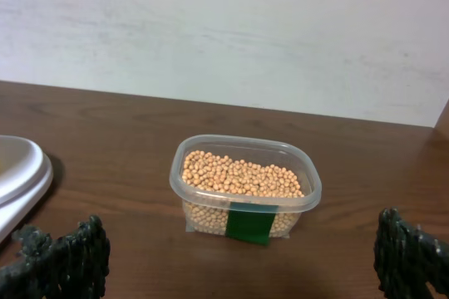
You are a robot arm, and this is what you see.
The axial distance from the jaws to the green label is 0.146 metres.
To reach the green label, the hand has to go right.
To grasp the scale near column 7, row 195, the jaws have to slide left.
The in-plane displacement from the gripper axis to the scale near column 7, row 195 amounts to 0.230 metres left and 0.083 metres down.
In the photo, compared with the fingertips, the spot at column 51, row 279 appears lower.
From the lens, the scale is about 0.267 metres away.
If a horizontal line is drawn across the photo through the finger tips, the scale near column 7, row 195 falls above it.
